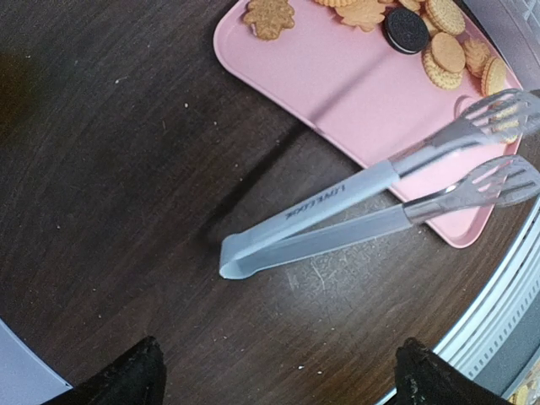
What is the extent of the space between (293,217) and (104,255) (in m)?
0.160

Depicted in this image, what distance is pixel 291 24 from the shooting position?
0.188m

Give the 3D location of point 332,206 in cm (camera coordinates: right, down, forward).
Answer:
(3.0, -0.3, 15.2)

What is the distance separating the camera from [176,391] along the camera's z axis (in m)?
0.227

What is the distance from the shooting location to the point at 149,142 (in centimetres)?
19.7

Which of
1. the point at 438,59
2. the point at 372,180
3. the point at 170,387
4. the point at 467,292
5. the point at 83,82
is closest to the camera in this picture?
the point at 372,180

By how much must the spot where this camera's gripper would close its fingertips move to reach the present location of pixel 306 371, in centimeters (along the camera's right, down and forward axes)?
(2.7, 10.2, 15.1)

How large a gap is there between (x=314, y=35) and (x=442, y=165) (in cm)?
16.4

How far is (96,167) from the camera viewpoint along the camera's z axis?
0.630ft

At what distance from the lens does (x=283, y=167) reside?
21.5 centimetres

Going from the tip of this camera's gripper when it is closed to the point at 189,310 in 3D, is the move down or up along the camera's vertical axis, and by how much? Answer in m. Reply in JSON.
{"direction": "down", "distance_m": 0.029}

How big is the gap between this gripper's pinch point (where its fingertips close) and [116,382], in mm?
57

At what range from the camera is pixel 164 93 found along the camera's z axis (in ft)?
0.634

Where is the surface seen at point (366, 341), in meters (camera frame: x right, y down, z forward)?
(0.087, 0.127, 0.249)

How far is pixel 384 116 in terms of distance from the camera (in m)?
0.218

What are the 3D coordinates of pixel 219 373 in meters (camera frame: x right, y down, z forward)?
(-0.053, 0.150, 0.231)

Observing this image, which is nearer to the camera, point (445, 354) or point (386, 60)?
point (386, 60)

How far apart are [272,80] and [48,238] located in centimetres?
23.2

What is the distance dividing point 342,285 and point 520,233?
25.7cm

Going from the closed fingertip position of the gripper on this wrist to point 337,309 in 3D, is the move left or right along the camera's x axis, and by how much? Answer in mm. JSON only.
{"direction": "right", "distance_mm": 53}

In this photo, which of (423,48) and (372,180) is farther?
(423,48)

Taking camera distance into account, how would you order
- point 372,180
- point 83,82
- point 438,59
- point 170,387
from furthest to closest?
point 170,387, point 438,59, point 83,82, point 372,180

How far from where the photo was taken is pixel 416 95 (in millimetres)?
220

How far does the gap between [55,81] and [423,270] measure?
0.382 metres

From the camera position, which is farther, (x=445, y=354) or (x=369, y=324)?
(x=445, y=354)

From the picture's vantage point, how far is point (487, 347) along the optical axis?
283mm

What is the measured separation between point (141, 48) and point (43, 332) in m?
0.282
